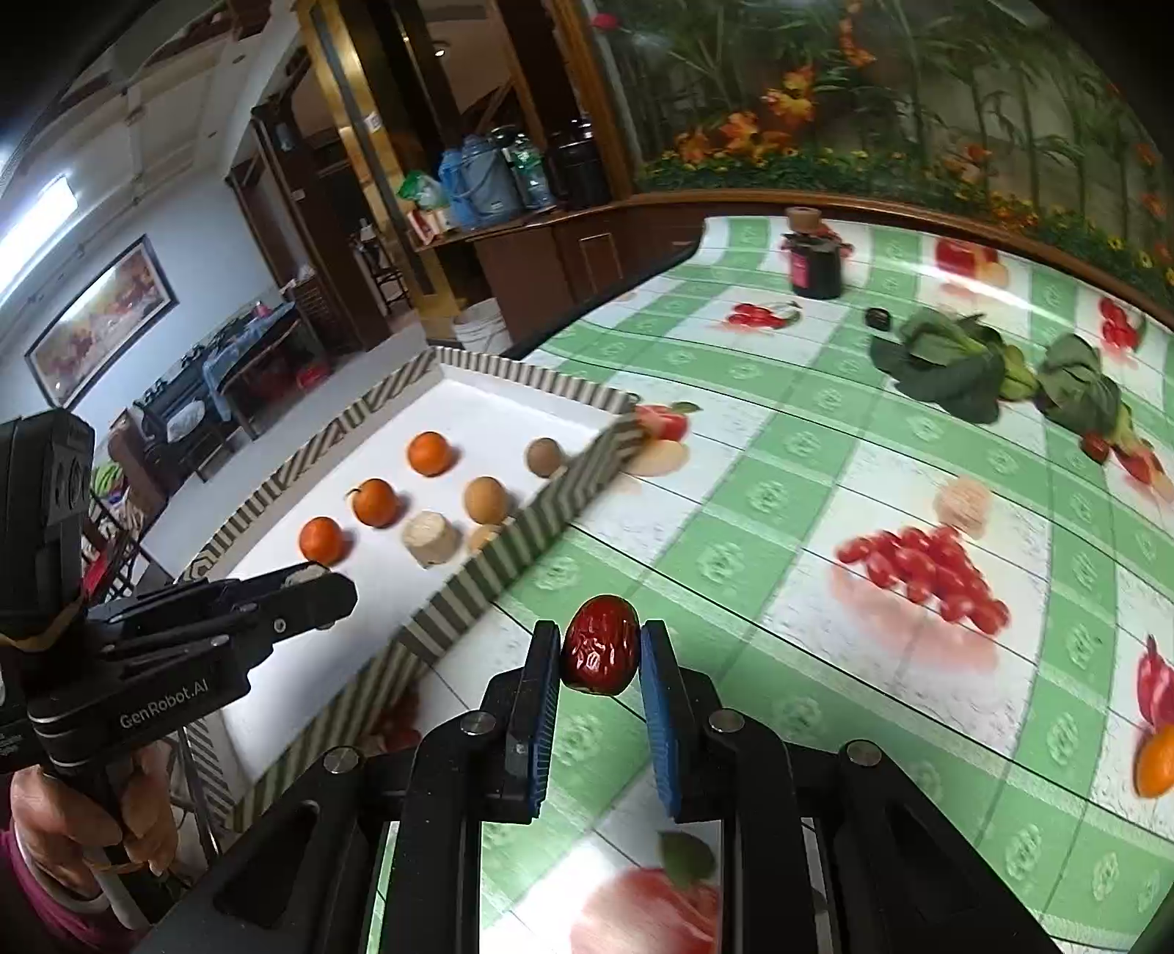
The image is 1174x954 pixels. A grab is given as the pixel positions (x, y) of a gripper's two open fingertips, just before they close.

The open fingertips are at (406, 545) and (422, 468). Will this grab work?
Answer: No

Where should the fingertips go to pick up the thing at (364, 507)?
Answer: [[372, 552], [395, 476]]

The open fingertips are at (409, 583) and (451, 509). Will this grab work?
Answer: Yes

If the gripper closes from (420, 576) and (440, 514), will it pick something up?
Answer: Yes

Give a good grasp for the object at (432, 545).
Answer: [[412, 512], [459, 581]]

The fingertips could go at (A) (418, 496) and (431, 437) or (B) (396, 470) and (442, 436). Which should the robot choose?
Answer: A

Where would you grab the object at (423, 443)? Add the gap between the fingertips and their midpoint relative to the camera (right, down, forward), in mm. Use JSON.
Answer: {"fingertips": [[401, 471], [468, 453]], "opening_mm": 53, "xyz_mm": [-109, -42, 301]}

